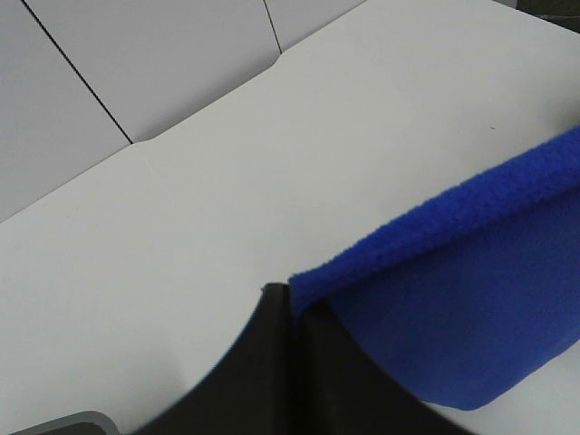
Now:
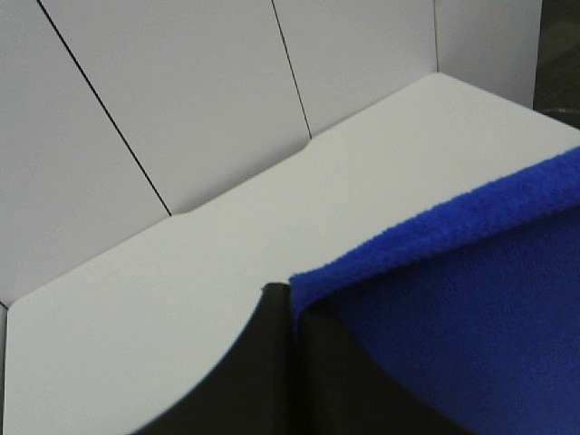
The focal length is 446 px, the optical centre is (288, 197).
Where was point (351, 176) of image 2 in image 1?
[326, 92]
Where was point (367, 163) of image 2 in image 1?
[343, 78]
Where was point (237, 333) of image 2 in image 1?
[210, 264]
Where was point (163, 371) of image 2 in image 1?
[134, 306]
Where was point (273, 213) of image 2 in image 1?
[243, 137]
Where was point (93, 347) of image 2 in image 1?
[59, 286]
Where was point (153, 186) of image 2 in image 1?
[108, 111]
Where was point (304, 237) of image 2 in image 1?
[277, 161]
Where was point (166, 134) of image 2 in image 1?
[115, 50]
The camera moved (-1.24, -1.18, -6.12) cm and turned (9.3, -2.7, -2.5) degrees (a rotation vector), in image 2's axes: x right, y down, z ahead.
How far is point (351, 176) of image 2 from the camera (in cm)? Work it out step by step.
Same point in image 1: (326, 92)
Lens distortion: small
Without the rotation = (326, 92) rotated by (-9.3, 2.7, 2.5) degrees = (349, 168)
Shift in y = 168 - 176 = -8 px, too small to triangulate
Estimated depth ≈ 100.1 cm
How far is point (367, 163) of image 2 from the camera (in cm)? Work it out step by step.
Same point in image 1: (343, 78)
Lens distortion: small
Without the rotation = (343, 78) rotated by (-9.3, 2.7, 2.5) degrees = (366, 155)
Shift in y = 155 - 163 = -8 px, too small to triangulate
Estimated depth ≈ 102.0 cm
